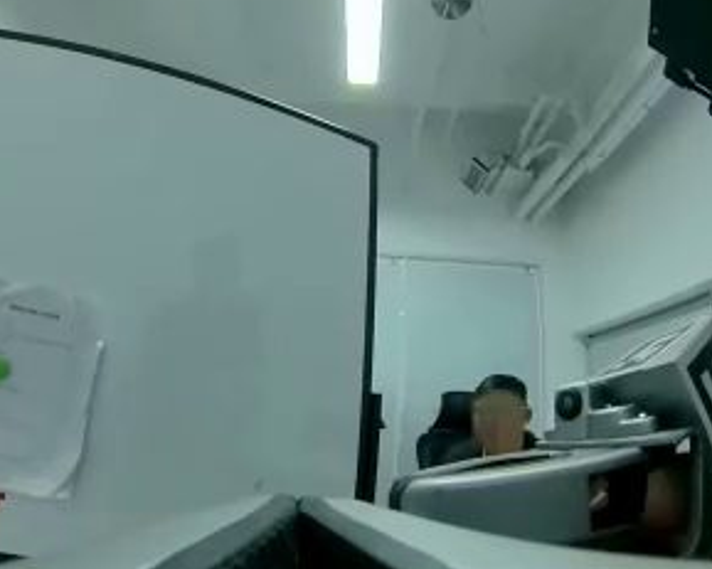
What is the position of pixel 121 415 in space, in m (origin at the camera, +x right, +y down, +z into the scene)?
(-0.323, 0.182, 0.434)

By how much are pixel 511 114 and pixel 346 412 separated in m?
3.115

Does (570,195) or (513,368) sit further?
(570,195)

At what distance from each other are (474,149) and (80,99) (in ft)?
11.128

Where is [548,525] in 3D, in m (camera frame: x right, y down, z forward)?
(0.071, 0.083, 0.113)

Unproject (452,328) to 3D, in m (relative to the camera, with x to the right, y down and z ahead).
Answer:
(0.754, 0.339, 2.901)

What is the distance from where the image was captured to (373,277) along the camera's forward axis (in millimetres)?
745

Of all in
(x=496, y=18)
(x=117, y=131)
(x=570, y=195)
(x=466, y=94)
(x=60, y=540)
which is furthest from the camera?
(x=570, y=195)

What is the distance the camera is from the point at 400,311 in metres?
2.890

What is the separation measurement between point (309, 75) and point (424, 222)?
1.532 metres

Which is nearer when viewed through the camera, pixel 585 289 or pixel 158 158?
pixel 158 158

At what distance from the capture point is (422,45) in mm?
2435

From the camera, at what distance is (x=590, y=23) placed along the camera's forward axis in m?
2.060

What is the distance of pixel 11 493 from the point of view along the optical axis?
315mm

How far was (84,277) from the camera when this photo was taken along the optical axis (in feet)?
1.476

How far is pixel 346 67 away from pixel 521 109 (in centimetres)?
168.4

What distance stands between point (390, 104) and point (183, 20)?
172.9 centimetres

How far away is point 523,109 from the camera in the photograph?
2.879 m

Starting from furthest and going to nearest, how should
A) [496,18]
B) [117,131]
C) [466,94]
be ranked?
[466,94] → [496,18] → [117,131]

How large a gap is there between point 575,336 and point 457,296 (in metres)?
1.090

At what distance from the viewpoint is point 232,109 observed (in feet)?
2.170

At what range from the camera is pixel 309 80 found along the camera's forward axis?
2.811 metres

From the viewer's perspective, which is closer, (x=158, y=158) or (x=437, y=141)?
(x=158, y=158)
